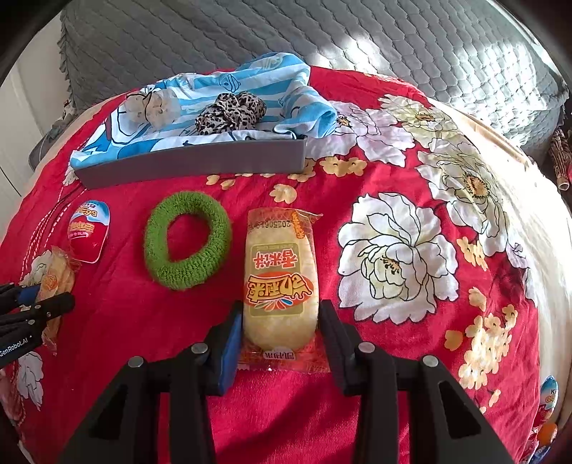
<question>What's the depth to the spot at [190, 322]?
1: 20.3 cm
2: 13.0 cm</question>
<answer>2</answer>
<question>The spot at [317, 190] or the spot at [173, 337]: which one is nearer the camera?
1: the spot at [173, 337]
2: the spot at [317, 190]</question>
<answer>1</answer>
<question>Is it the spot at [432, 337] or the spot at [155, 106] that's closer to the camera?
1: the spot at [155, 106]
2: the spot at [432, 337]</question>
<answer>2</answer>
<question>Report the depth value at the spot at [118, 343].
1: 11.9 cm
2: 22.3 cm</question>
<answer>1</answer>
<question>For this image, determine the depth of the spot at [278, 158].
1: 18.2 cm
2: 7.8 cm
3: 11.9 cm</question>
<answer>1</answer>
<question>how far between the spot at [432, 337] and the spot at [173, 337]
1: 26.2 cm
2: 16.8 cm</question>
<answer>2</answer>
